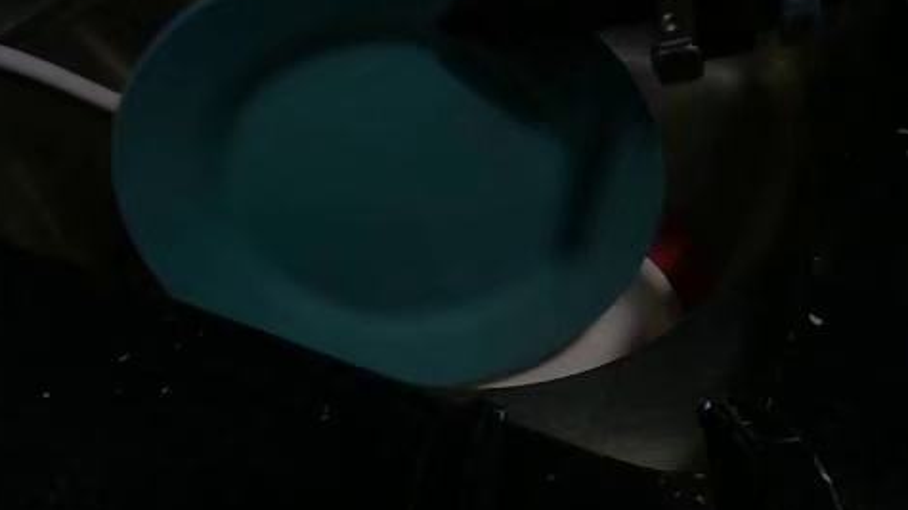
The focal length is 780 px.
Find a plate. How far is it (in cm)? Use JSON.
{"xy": [362, 184], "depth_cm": 30.5}
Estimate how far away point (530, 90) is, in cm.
29.6
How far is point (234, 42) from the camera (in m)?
0.259
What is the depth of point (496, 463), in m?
0.097
